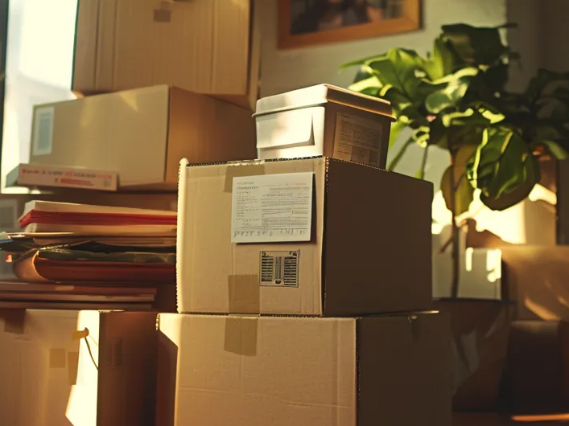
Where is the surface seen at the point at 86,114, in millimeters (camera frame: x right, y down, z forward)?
(-454, -226, 2255)

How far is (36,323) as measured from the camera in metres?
1.87

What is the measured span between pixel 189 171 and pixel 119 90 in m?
0.60

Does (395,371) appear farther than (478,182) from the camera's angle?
No

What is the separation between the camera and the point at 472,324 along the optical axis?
3.26 metres

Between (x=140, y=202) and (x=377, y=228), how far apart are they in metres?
0.68

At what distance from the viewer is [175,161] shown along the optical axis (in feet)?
6.96

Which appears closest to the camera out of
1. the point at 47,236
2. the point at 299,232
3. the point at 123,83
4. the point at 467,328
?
the point at 299,232

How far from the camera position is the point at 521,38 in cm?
430

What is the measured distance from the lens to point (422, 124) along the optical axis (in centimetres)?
350

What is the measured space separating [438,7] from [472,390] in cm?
180

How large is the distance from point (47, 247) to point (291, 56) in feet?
9.37

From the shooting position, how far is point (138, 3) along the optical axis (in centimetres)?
233

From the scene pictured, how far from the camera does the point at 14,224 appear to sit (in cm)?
239

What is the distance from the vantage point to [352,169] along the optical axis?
1668mm

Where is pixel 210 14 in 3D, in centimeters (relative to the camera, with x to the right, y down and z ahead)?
(-18, -48, 237)

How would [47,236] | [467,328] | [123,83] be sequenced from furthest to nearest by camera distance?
[467,328] > [123,83] > [47,236]

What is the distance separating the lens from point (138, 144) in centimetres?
214

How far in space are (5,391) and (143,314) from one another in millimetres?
317

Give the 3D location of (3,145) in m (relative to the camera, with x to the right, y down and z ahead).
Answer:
(-0.99, -0.24, 3.47)

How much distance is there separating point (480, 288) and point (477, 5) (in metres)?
1.38
